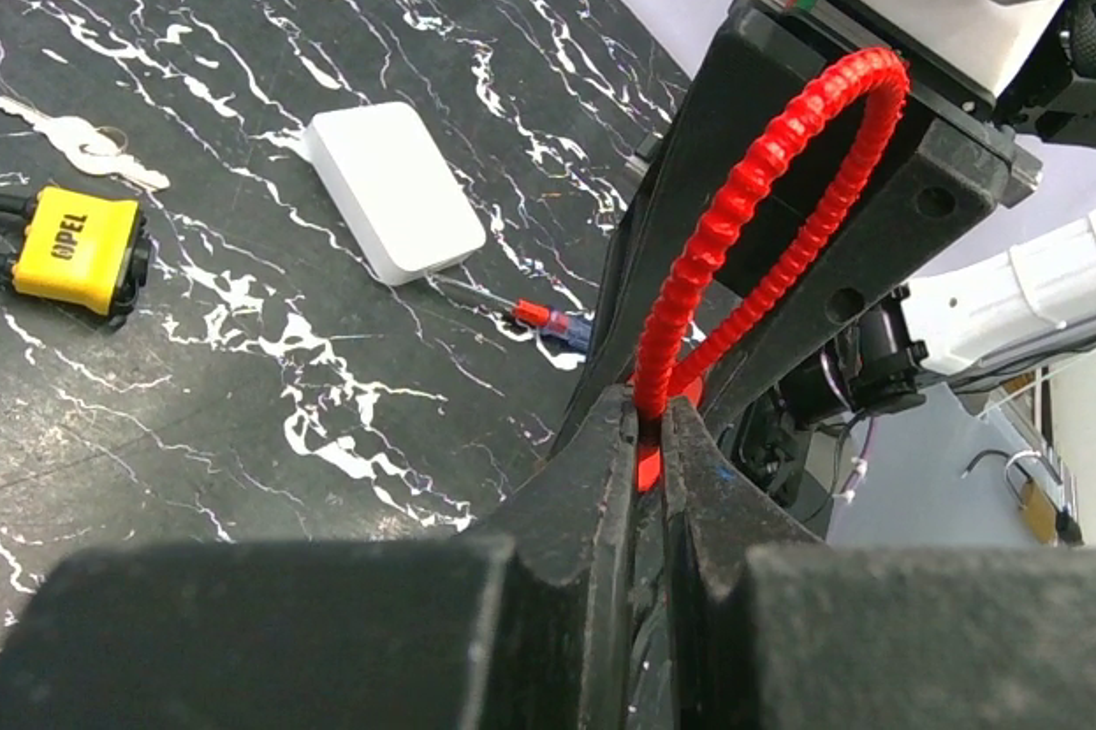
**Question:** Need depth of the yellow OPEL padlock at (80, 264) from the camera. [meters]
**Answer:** 0.313 m

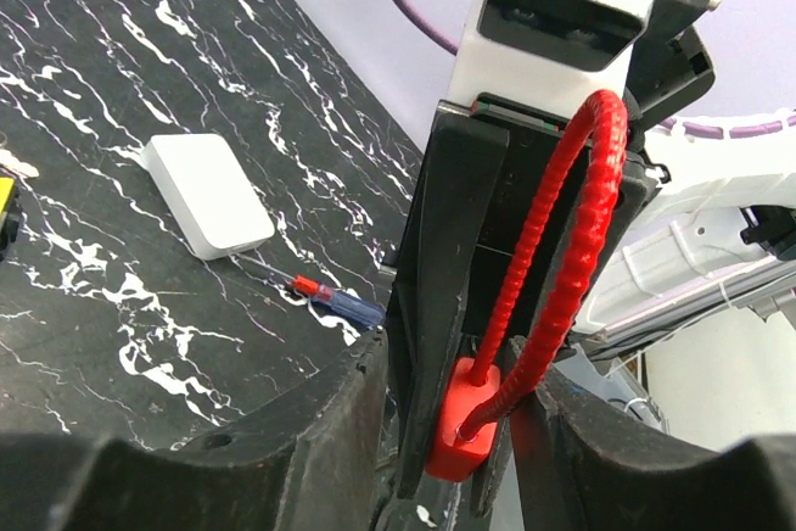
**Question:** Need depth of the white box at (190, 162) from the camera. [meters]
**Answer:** 0.426 m

